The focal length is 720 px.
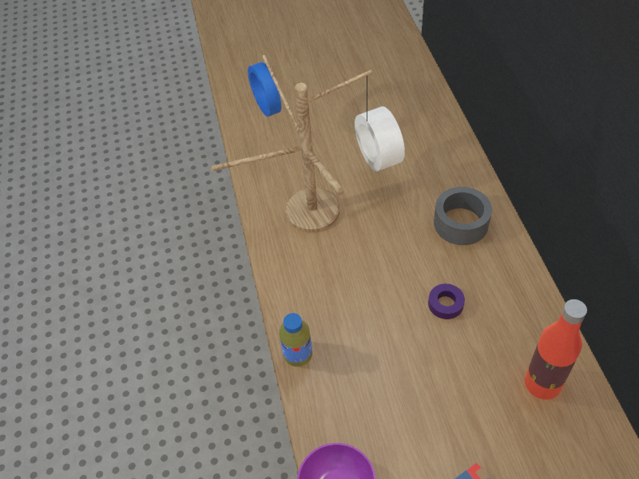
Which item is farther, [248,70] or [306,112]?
[248,70]

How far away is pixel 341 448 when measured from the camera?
109.8 cm

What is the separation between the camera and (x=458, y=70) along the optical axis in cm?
227.6

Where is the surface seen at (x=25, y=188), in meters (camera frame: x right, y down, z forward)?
(-1.061, -0.183, 2.581)

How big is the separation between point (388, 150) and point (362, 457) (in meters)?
0.54

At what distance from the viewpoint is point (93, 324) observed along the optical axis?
7.275ft

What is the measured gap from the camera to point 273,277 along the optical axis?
1.33 m

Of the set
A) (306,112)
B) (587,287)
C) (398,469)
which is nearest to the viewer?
(398,469)

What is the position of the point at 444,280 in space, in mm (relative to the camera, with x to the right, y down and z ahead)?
(228, 75, 1305)

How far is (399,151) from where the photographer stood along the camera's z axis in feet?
4.29

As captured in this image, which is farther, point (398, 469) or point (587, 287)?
point (587, 287)

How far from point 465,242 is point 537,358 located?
314mm

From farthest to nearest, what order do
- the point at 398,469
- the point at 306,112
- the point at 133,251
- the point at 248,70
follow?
1. the point at 133,251
2. the point at 248,70
3. the point at 306,112
4. the point at 398,469

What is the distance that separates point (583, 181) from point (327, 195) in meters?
0.62

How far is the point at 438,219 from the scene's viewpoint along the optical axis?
134.3 centimetres

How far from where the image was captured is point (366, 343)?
1235mm

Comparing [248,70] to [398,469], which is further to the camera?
[248,70]

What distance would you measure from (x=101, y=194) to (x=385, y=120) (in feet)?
5.05

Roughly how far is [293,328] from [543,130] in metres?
0.97

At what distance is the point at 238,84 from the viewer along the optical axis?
65.51 inches

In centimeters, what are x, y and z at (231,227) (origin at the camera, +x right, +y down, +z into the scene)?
(-29.9, -4.2, 242.2)

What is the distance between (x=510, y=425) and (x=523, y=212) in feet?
3.27

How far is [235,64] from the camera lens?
67.25 inches
